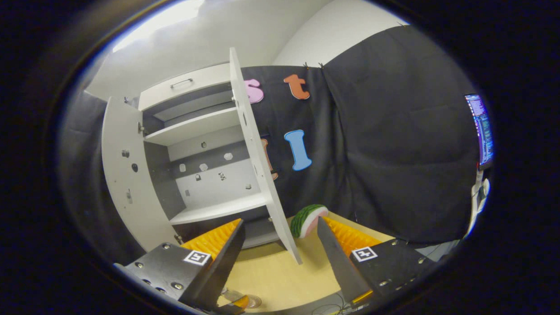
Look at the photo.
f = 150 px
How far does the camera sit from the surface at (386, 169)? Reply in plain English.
Looking through the camera, the surface at (386, 169) is about 31.9 inches away.
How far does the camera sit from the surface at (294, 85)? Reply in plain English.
Looking through the camera, the surface at (294, 85) is about 39.1 inches away.
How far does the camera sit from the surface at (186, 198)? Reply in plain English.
Looking through the camera, the surface at (186, 198) is about 27.9 inches away.
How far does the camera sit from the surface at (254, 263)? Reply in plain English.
Looking through the camera, the surface at (254, 263) is about 21.2 inches away.
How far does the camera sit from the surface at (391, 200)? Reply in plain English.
Looking through the camera, the surface at (391, 200) is about 30.8 inches away.
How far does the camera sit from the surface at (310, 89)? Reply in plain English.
Looking through the camera, the surface at (310, 89) is about 40.5 inches away.
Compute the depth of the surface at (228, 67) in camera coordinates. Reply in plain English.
The z-distance from the camera to the surface at (228, 67) is 21.0 inches.
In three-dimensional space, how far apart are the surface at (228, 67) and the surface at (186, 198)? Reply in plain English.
The distance from the surface at (228, 67) to the surface at (186, 198) is 33.8 inches.
